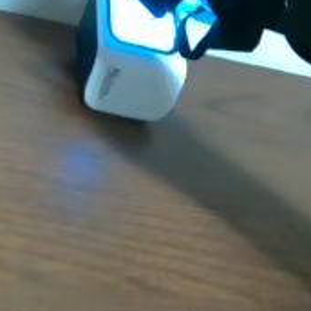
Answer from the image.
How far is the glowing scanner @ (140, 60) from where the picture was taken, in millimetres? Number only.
540
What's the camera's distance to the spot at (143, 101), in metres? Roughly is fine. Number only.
0.57
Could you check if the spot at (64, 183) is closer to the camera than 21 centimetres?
No.
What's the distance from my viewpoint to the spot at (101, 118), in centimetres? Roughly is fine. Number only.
56
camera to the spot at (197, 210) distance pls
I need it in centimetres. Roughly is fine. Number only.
52
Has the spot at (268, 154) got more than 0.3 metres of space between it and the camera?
Yes.
